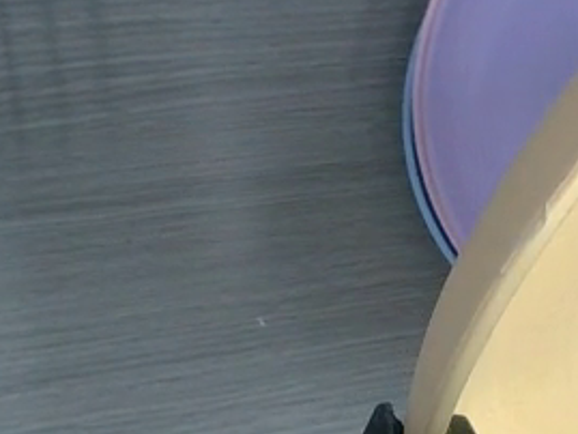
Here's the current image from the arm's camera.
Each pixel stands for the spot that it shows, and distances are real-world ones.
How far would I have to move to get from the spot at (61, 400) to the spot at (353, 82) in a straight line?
Just about 17.2cm.
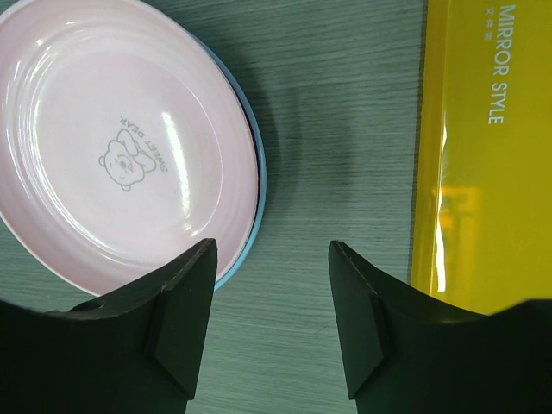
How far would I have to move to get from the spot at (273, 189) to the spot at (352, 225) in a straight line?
Just about 5.6cm.
